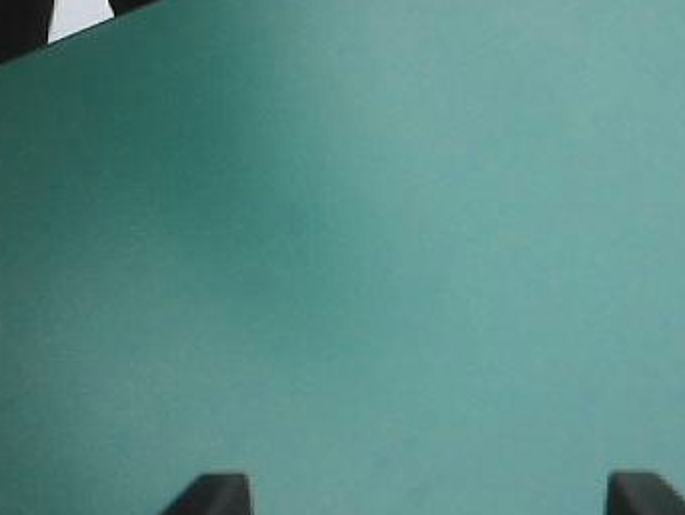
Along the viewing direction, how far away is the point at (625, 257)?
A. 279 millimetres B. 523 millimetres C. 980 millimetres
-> B
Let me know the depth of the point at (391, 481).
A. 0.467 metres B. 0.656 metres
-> A
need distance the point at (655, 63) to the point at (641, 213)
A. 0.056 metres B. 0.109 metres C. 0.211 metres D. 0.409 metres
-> B
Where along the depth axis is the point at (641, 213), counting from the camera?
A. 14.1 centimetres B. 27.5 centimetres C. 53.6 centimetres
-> C
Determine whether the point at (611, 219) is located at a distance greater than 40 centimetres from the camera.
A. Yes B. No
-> A
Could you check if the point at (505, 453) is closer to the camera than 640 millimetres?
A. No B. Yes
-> B
